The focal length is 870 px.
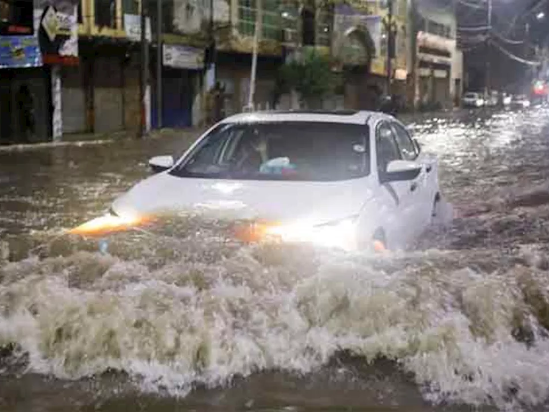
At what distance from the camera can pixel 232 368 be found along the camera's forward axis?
4489 mm

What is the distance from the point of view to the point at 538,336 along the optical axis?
4734 millimetres

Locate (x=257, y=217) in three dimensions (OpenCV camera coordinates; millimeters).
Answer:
(-115, 76, 5917)

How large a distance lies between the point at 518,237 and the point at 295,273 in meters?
4.21

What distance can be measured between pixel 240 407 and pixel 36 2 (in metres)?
21.8

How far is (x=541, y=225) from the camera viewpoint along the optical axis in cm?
958

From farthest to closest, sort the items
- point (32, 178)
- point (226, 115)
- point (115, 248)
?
point (226, 115)
point (32, 178)
point (115, 248)

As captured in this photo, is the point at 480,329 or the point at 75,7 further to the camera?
the point at 75,7

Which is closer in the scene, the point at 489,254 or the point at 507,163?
the point at 489,254

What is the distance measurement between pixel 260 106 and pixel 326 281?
34.1 metres

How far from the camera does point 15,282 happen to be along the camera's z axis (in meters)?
5.45

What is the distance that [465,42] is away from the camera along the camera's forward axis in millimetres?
73979

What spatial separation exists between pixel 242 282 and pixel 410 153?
10.8 ft

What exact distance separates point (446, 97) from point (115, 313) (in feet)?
213

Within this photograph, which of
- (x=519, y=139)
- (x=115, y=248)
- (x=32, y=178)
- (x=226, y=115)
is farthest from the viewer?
(x=226, y=115)

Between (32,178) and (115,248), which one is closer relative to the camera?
(115,248)

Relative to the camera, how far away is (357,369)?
14.9 feet

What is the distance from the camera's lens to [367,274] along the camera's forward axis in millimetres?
5319

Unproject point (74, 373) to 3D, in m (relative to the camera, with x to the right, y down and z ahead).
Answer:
(-1.03, 0.86, 4.47)

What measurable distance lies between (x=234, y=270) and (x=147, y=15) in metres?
23.8

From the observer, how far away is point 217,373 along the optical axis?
175 inches

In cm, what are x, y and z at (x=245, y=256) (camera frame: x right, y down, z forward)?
(-19, 33, 560)

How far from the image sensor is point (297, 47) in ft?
132
